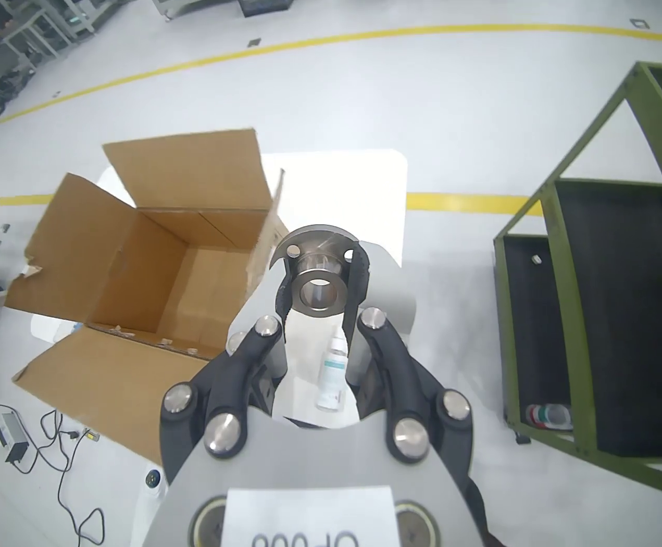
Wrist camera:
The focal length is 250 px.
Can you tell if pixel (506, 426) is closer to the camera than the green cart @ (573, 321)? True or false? False.
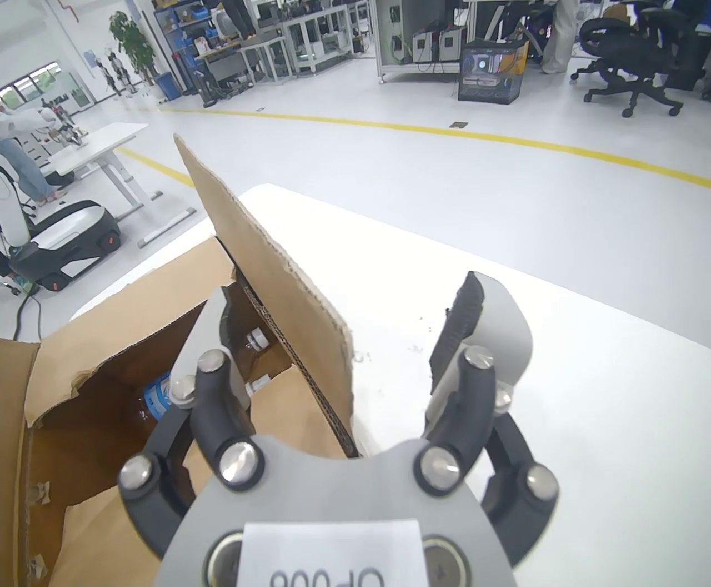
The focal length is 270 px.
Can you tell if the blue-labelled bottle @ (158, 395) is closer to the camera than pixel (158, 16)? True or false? True.
